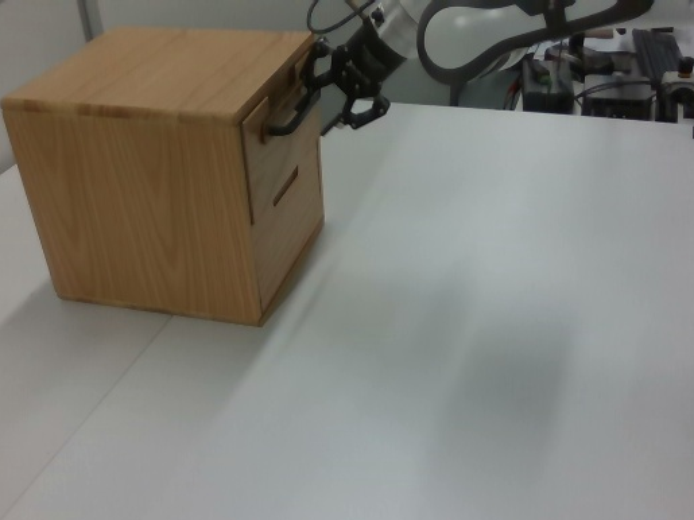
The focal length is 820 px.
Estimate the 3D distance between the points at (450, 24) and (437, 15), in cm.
2.1
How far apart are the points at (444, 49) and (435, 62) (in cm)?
1.9
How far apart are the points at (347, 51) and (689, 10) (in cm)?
42.6
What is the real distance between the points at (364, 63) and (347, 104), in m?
0.078
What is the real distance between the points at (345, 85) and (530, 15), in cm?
32.1
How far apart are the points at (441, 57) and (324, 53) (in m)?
0.248
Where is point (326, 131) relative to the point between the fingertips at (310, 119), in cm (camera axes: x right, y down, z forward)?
2.4, 2.0, -0.8
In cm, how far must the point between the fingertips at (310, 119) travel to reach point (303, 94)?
4.1
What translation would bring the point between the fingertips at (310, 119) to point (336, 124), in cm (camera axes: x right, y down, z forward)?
3.7, 1.2, -1.5
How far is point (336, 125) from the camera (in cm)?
119.9
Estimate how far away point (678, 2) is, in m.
0.853
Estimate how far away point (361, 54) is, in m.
1.090
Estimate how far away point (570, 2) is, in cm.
86.7
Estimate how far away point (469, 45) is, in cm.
91.9
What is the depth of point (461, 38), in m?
0.918
